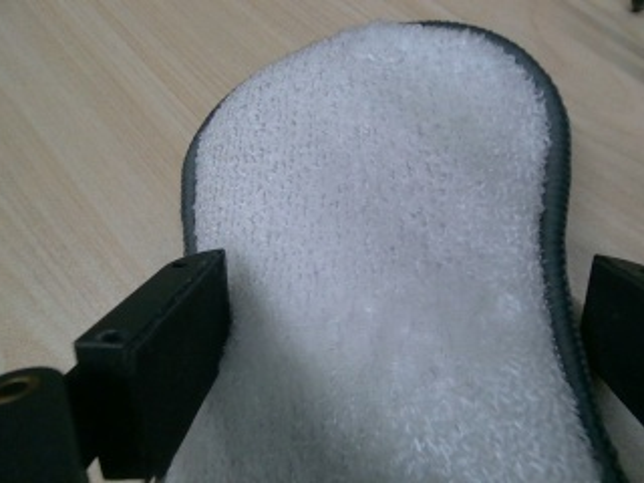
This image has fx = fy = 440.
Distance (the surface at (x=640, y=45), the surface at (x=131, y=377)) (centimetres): 15.3
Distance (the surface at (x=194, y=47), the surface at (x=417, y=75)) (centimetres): 8.6
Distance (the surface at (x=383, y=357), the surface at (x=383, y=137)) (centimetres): 4.8
